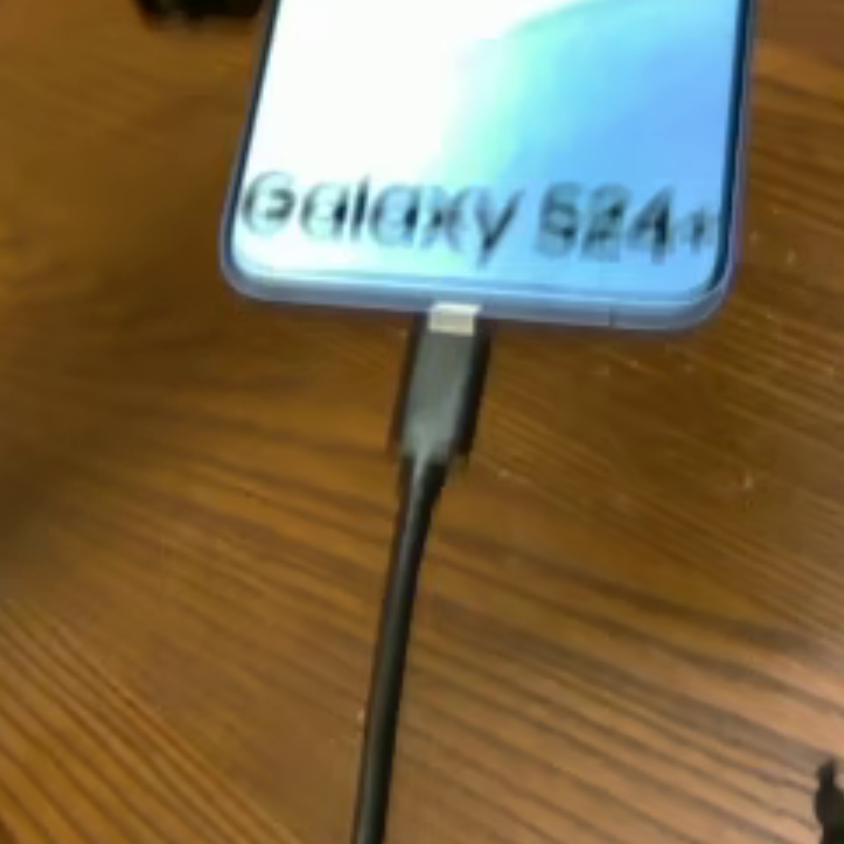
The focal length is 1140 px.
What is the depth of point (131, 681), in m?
0.377
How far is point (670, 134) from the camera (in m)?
0.161
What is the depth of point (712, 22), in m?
0.165
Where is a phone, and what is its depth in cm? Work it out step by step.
Location: (495, 134)
Opposite edges: (269, 43), (747, 75)
Size in the image = √((747 − 269)² + (75 − 43)²) = 479 px
Real size ≈ 7.2 cm
Depth = focal length × real size ÷ size in the image = 1140 × 7.2 ÷ 479 = 17.1 cm
